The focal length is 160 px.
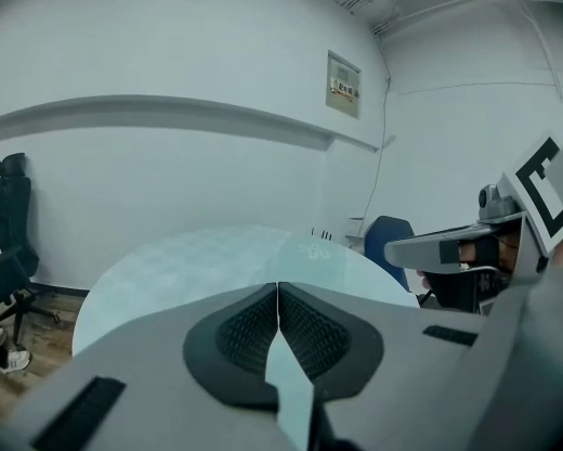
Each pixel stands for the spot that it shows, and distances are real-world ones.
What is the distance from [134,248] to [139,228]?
0.16 metres

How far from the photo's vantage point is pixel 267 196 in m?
1.25

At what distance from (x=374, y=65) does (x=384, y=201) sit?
58.81 inches

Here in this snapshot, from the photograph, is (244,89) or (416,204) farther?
(416,204)

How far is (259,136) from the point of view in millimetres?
1055

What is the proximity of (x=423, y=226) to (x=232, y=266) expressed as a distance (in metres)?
1.68

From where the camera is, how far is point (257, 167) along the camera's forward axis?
1.13 m

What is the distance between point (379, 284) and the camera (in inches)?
19.55

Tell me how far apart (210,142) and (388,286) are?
118.4 cm

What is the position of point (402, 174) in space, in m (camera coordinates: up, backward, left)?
(0.482, -1.378, -1.213)

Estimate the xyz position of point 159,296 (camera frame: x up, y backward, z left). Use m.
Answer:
(-0.186, -0.338, 0.300)

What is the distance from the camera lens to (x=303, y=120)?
3.301ft

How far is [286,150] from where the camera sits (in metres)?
1.19

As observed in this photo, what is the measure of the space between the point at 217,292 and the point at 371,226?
4.284 ft

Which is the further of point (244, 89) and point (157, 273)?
point (244, 89)

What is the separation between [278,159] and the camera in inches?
46.69

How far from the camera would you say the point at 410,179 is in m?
1.32

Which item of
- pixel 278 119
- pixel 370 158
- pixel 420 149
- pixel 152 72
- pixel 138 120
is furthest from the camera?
pixel 370 158

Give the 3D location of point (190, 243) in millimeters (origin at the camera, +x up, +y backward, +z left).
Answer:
(-82, -628, 381)

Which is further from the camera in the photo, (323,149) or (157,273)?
(323,149)

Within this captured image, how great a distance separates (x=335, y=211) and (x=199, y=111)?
139.3cm

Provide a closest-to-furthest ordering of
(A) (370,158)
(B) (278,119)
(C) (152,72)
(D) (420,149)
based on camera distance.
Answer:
(C) (152,72) < (B) (278,119) < (D) (420,149) < (A) (370,158)

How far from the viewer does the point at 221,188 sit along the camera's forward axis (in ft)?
3.46
